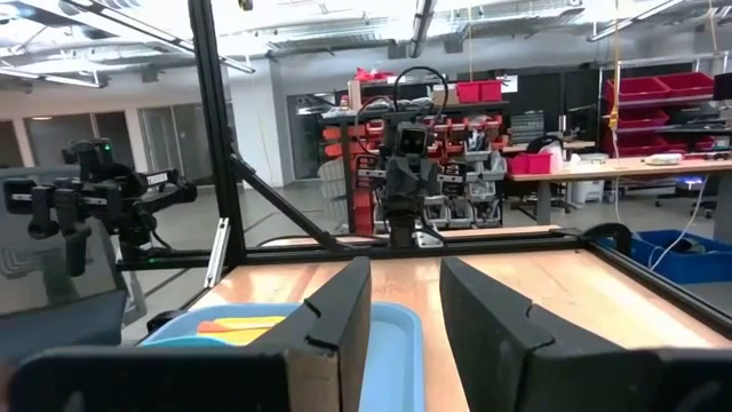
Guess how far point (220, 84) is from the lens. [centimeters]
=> That's 73.1 cm.
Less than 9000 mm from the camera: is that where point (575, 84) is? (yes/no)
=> Yes
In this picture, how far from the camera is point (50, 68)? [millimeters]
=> Point (50, 68) sits about 4952 mm away.
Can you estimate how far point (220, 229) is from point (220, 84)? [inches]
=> Just about 11.5 in.
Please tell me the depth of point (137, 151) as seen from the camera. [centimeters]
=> Looks like 526.2 cm.
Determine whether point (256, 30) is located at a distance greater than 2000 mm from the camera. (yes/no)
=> Yes
